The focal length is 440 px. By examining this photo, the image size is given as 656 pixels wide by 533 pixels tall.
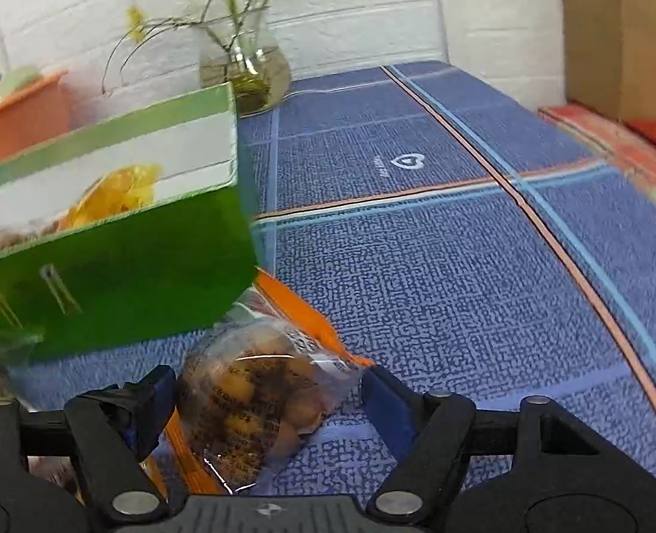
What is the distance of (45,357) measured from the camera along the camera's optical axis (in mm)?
203

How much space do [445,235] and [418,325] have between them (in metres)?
0.070

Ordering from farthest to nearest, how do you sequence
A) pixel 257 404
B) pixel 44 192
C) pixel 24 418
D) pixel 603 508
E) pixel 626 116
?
pixel 626 116
pixel 44 192
pixel 257 404
pixel 24 418
pixel 603 508

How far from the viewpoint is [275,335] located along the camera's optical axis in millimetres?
124

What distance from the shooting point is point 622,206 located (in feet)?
0.780

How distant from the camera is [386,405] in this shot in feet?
0.361

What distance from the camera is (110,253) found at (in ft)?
0.574

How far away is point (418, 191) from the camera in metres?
0.287

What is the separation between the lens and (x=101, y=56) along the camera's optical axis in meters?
0.555

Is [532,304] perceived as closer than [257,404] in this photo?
No

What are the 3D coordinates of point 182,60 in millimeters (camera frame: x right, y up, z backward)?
(-205, 302, -580)

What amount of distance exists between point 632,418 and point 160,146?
37.5 centimetres

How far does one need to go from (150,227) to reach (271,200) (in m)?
0.142

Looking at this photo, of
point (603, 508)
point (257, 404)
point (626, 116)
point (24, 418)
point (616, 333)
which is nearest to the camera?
point (603, 508)

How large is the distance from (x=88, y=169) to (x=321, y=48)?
0.390 meters

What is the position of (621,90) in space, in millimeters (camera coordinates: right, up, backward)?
(418, 238, -490)

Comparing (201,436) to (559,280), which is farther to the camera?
(559,280)

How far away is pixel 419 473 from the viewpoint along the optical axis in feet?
0.218

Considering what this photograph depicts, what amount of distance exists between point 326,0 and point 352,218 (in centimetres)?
44.2

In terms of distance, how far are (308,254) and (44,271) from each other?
0.139 metres

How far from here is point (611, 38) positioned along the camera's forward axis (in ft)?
1.533

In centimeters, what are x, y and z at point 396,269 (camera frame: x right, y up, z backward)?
(3.5, -0.1, -22.7)

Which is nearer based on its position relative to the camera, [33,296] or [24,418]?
[24,418]
